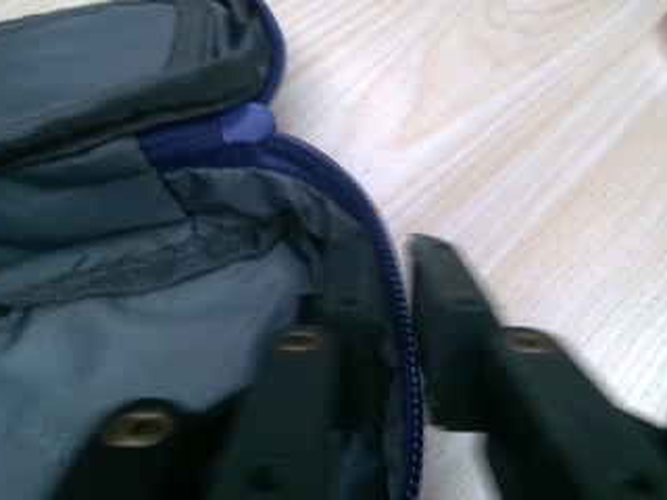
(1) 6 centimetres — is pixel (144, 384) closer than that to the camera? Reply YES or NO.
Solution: NO
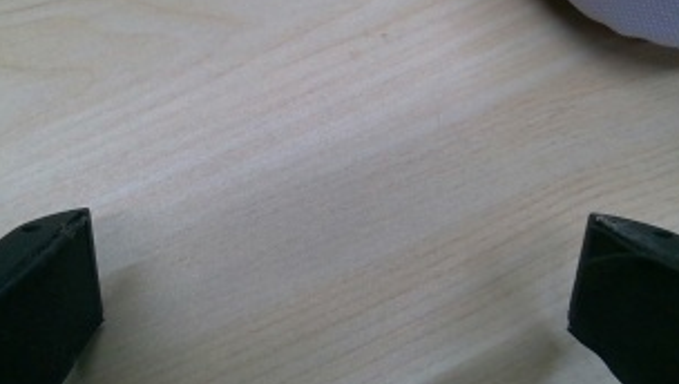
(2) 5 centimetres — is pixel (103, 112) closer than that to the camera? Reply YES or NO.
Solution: NO
